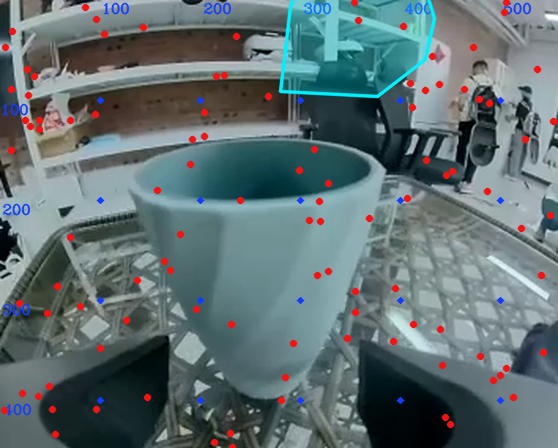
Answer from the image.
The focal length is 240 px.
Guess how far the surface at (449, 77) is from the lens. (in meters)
about 2.73 m
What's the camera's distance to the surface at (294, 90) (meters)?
about 2.05 m
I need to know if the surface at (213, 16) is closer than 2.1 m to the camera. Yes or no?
yes
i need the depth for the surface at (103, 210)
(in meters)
about 1.46 m
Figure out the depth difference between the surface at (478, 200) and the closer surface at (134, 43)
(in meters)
about 0.72 m
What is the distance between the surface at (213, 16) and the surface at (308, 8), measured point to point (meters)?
about 0.66 m
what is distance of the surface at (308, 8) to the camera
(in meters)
about 1.25 m
